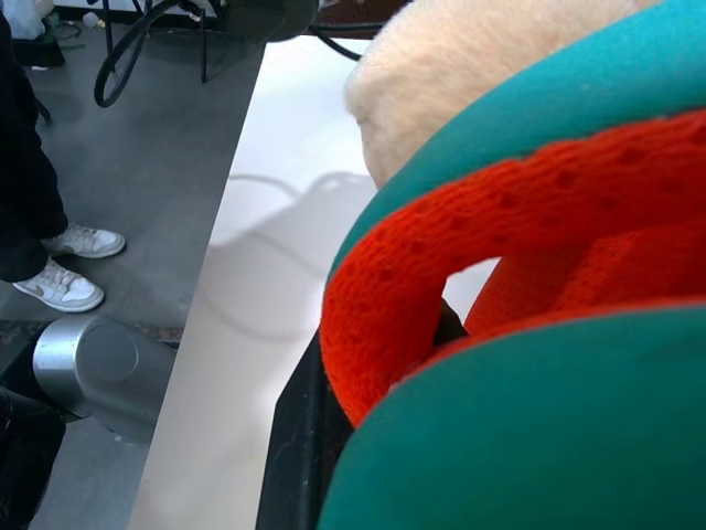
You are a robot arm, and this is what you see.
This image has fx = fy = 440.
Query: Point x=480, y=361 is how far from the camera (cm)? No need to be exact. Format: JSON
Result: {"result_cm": 5}
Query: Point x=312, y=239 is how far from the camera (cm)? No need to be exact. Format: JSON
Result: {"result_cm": 33}
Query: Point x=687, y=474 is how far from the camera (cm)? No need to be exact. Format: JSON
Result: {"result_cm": 4}
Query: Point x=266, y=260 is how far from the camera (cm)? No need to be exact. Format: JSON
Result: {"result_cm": 31}
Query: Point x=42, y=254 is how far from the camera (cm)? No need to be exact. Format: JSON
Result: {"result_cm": 93}
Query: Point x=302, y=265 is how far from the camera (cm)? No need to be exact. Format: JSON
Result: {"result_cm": 31}
